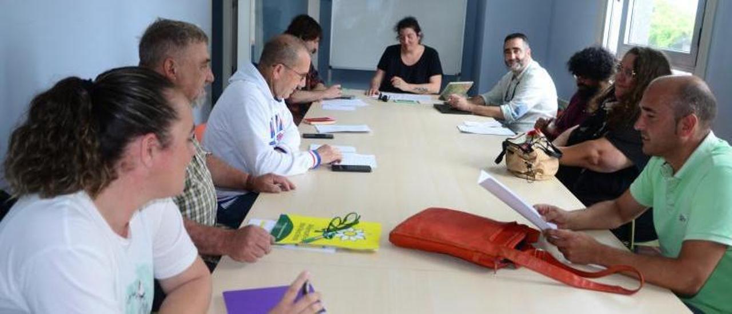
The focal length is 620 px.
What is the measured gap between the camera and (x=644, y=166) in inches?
100

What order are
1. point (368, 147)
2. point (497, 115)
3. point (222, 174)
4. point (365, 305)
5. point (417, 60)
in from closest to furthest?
point (365, 305) < point (222, 174) < point (368, 147) < point (497, 115) < point (417, 60)

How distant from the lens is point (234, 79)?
246 cm

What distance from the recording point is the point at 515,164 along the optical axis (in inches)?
95.9

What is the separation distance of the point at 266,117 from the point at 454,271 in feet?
3.75

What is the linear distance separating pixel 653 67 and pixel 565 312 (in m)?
1.60

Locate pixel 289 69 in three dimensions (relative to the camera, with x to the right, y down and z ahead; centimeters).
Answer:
(-31, -36, 253)

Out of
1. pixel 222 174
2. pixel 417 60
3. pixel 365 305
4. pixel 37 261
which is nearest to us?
pixel 37 261

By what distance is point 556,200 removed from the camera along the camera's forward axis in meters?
2.17

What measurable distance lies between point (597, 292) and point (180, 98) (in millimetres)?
1019

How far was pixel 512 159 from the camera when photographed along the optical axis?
2445 mm

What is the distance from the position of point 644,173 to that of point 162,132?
60.5 inches

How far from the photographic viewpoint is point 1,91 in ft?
6.58

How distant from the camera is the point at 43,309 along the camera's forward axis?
2.98 feet

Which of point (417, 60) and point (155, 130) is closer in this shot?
point (155, 130)

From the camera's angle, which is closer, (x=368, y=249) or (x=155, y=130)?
(x=155, y=130)

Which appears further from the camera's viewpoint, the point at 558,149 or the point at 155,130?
the point at 558,149

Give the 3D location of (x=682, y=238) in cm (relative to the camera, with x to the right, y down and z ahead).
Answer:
(88, 22, 171)

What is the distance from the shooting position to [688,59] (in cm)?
341

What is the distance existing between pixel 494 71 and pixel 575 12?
3.35ft

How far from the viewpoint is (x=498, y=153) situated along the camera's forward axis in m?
2.89

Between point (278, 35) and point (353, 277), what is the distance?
1.49m

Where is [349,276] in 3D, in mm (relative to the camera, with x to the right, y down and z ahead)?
(-39, 278, 1442)
